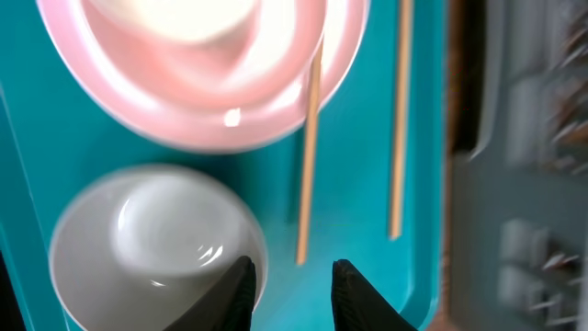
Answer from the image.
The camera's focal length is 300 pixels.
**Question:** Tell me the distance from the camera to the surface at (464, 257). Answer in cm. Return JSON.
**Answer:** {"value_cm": 22.8}

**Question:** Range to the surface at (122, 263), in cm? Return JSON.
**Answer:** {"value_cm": 20.8}

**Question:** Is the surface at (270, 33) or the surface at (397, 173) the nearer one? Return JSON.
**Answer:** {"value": "surface at (270, 33)"}

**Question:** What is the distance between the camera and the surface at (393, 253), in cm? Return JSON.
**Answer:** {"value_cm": 24.0}

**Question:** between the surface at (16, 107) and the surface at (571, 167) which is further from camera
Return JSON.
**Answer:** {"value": "surface at (16, 107)"}

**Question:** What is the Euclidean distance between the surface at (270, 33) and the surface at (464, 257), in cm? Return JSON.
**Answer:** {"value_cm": 21.6}

